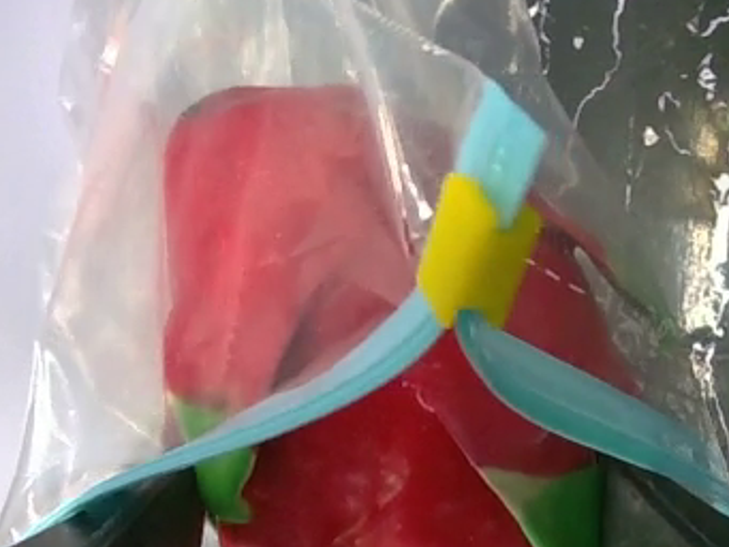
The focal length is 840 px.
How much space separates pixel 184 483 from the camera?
0.13 m

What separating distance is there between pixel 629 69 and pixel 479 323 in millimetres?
217

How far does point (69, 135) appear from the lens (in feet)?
2.70

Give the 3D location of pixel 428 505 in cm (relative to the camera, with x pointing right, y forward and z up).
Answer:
(1.0, 13.2, -3.7)

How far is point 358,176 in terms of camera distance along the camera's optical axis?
14.9 centimetres

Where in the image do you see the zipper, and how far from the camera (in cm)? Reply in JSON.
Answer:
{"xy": [340, 377], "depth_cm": 11.6}

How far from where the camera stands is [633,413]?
0.12 meters

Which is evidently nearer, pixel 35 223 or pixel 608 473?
pixel 608 473

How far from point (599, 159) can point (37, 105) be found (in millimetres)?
632

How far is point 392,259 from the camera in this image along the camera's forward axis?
0.454ft

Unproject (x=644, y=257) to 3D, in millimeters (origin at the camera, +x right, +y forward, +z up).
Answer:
(104, 307, 6)

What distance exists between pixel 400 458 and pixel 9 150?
75.9 cm

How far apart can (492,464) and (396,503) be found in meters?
0.02

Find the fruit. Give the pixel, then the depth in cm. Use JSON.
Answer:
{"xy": [379, 518], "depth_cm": 13.2}

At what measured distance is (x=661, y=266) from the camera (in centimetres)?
30.2

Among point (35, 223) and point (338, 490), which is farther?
point (35, 223)

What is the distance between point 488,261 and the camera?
11.6cm

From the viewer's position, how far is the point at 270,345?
13.8 centimetres
